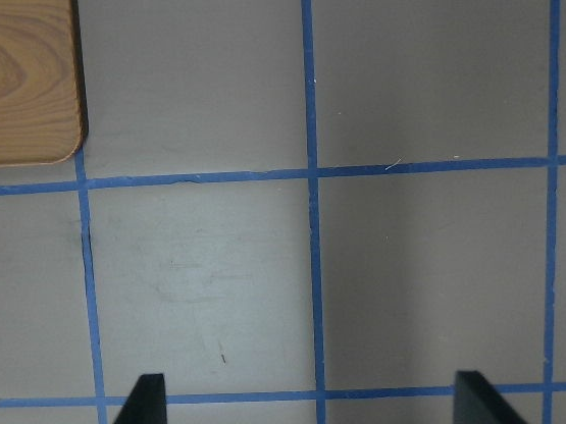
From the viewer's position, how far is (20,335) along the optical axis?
50.6cm

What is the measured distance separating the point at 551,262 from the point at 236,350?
13.42 inches

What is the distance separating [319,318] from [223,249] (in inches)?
4.93

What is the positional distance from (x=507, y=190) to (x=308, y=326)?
248 mm

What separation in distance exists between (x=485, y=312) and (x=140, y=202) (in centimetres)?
37.9

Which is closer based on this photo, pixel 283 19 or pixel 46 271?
pixel 283 19

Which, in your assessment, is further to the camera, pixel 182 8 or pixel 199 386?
pixel 199 386

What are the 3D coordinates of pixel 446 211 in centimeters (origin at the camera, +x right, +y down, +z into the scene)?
(16.7, -0.1, 48.7)

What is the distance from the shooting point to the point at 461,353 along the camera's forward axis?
50.3 cm

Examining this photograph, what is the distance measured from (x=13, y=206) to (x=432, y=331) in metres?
0.462

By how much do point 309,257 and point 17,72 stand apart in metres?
0.354

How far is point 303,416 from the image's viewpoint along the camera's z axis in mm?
513

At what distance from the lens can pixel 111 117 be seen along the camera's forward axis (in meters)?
0.481

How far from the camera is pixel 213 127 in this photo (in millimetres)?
481

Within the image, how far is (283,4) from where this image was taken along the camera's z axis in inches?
18.38

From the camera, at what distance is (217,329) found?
504 mm

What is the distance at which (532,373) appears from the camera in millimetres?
505

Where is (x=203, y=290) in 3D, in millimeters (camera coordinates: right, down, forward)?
(-85, 84, 499)

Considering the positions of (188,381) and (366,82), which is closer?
(366,82)

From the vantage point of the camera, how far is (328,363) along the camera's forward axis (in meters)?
0.506

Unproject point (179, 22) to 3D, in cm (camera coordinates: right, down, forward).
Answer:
(-10.3, -19.0, 47.0)
